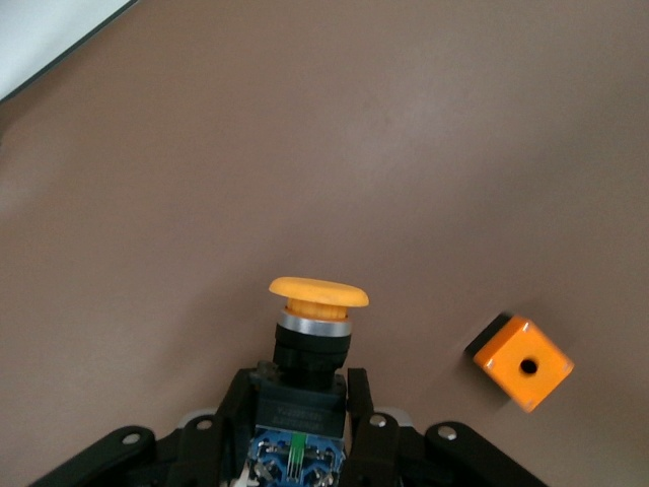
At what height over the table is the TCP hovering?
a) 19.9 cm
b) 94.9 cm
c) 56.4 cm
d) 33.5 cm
d)
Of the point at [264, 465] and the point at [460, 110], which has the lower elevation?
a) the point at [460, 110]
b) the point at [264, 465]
a)
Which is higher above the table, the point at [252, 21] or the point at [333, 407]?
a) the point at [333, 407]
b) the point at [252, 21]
a)
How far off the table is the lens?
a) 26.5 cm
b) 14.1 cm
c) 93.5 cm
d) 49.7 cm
d)
